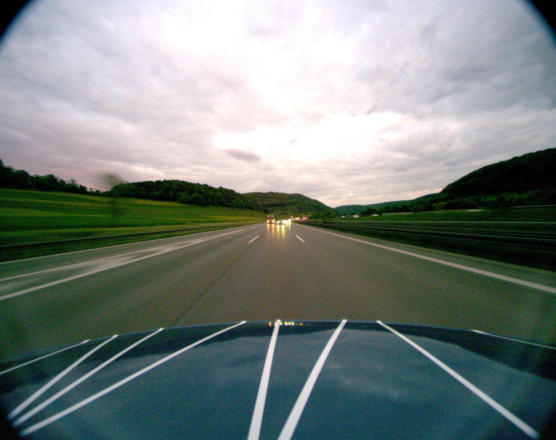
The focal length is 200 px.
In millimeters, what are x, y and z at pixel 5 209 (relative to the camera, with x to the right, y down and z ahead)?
(-108540, -5081, 77528)

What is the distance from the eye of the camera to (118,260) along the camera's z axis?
8784 mm

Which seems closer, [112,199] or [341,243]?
[341,243]

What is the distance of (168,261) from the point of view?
331 inches

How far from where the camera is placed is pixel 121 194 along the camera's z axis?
116 ft

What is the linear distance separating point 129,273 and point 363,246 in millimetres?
10976

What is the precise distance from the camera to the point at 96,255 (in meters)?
10.9

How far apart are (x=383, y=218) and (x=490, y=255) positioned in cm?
5089

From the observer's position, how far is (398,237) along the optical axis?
12.4 metres

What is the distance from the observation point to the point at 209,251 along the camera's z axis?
35.4ft

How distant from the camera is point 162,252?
35.0ft

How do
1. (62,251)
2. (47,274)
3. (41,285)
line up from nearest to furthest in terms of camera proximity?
(41,285) < (47,274) < (62,251)

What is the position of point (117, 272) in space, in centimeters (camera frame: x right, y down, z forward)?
(-559, 173, 676)

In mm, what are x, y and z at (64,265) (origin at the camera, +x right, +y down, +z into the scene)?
(-9163, 1843, 8343)

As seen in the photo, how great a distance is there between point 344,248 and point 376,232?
4.59m

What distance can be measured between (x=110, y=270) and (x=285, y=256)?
21.5ft

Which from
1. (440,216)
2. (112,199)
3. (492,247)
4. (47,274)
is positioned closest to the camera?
(492,247)

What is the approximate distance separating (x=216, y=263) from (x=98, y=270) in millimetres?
4127

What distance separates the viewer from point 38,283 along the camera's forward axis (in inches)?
227

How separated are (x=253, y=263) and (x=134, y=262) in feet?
17.4

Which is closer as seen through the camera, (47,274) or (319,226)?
(47,274)

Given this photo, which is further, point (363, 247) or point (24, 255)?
point (24, 255)

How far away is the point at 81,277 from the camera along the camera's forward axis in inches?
247
